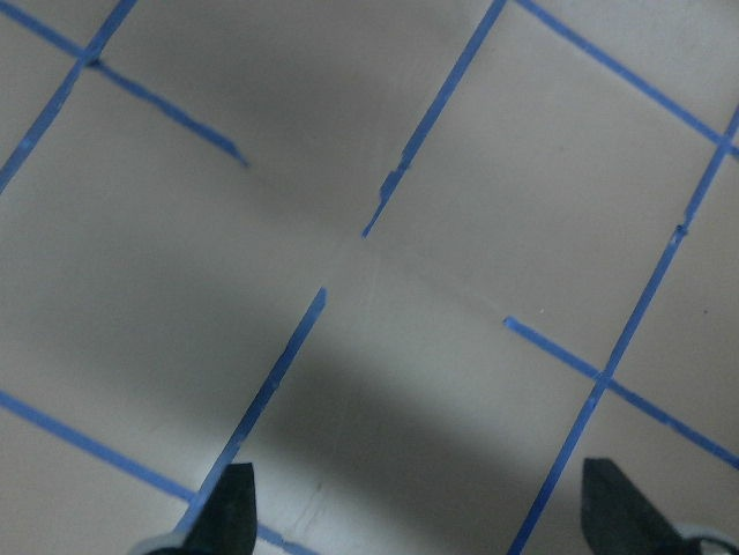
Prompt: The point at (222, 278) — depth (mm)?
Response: 404 mm

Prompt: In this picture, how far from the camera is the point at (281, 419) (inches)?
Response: 16.0 in

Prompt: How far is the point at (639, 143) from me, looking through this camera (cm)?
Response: 46.9 cm

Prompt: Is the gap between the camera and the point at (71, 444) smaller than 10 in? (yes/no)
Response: no

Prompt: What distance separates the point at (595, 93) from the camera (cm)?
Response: 46.4 cm

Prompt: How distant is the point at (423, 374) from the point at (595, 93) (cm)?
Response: 28.4 cm

